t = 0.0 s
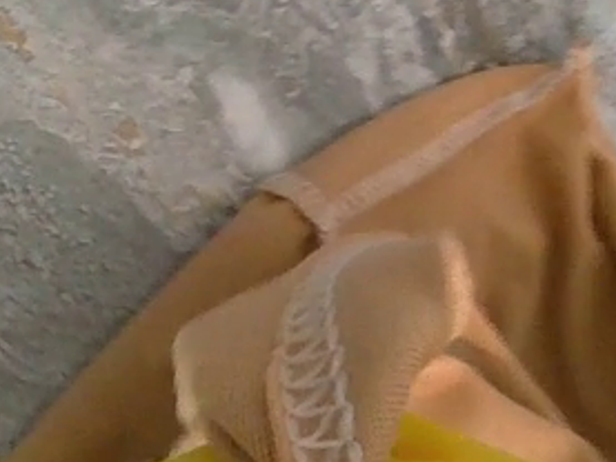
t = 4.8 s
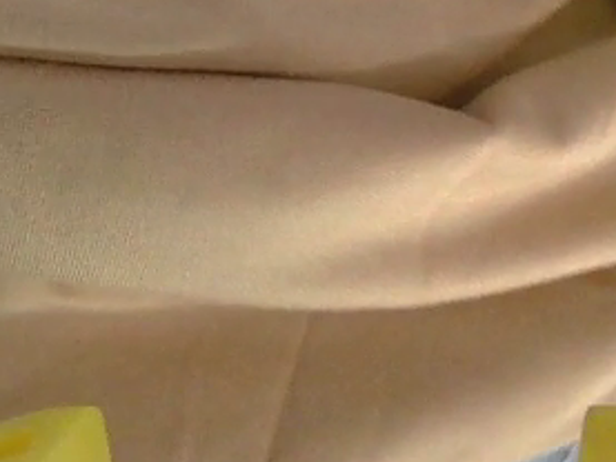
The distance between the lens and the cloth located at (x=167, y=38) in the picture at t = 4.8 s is 5.4 in.
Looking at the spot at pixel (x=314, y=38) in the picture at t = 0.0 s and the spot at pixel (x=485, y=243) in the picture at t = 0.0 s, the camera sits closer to the spot at pixel (x=314, y=38) in the picture at t = 0.0 s.
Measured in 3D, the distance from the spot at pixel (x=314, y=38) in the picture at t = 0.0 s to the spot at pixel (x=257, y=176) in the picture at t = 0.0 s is 1.5 in.
